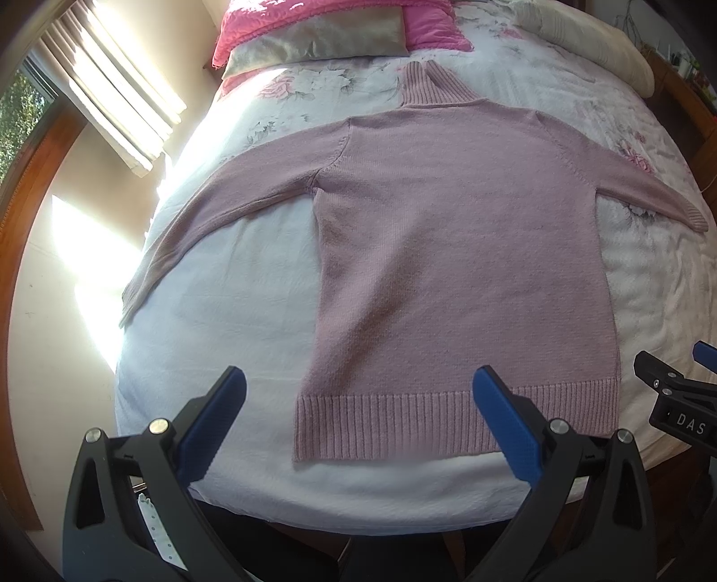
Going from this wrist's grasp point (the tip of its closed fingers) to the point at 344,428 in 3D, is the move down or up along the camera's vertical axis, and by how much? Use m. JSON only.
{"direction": "down", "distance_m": 0.112}

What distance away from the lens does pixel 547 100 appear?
372 mm

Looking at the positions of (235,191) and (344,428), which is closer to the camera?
(344,428)

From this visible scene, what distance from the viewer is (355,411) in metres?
0.280

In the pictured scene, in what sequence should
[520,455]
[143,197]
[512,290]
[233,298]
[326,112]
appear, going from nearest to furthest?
[520,455], [512,290], [233,298], [326,112], [143,197]

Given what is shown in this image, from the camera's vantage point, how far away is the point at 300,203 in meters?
0.383

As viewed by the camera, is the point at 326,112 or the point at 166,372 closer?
the point at 166,372

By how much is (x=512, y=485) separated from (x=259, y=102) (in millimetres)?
788

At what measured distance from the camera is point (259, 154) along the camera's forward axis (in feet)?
1.345

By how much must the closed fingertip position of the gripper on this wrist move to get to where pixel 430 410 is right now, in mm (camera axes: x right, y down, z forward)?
(77, 92, 144)

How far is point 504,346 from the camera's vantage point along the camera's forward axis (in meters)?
0.284

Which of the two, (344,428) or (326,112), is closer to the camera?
(344,428)

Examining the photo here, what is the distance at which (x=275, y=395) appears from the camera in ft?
0.971

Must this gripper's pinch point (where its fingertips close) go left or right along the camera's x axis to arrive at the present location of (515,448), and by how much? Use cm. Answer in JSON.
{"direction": "right", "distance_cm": 5.1}

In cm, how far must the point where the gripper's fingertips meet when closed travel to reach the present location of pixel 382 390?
17.2

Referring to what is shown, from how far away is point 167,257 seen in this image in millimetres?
384

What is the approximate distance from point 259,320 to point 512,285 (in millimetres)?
319

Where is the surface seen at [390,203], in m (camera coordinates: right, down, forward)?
(0.042, -0.124, 0.364)

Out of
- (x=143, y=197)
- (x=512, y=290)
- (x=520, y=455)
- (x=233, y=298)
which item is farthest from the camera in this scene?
(x=143, y=197)

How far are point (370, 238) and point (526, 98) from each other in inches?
18.44

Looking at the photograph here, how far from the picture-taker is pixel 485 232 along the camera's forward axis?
0.328 meters

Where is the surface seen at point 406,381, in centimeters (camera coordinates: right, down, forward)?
(5.1, 9.6, 28.9)

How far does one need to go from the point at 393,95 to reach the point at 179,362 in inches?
24.23

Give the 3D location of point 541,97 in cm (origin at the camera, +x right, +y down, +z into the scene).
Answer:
(38.8, -41.9, 37.5)

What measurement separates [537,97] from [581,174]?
8.62 inches

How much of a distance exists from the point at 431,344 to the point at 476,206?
0.199 meters

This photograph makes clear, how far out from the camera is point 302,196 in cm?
38.8
